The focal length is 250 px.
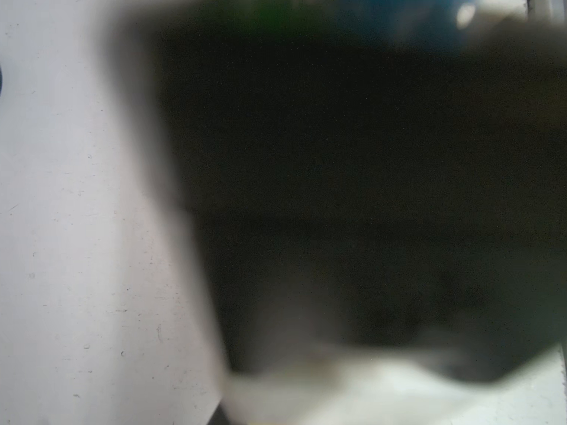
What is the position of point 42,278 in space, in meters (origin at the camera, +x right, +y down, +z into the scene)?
(-0.184, 0.047, 0.186)

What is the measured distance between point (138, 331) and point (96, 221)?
8.3cm

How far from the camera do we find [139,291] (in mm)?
178

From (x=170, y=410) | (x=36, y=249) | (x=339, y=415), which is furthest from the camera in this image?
(x=36, y=249)

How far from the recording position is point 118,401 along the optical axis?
6.82 inches

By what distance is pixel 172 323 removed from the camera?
0.17m

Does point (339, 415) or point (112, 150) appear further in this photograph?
point (112, 150)

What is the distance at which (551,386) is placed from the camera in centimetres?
15.1

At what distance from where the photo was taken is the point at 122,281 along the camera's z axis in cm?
18.0

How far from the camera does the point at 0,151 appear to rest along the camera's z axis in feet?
0.65

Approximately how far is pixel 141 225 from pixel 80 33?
0.15 meters

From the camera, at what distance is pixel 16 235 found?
19.1cm

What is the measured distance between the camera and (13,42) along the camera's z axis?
0.20 metres

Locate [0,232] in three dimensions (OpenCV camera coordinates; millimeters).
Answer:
(-221, 14, 192)

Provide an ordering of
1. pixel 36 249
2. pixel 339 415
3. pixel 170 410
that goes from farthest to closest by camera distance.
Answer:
1. pixel 36 249
2. pixel 170 410
3. pixel 339 415

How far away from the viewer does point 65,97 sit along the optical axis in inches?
7.75

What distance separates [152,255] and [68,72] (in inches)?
5.96

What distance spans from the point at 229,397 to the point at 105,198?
0.531 feet

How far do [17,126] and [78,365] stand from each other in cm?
18.0

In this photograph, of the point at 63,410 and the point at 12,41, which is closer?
the point at 63,410

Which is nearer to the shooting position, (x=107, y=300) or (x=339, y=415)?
(x=339, y=415)

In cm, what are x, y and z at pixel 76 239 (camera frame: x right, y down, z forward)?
(-15.6, 1.9, 18.6)

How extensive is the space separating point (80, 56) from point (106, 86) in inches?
1.28
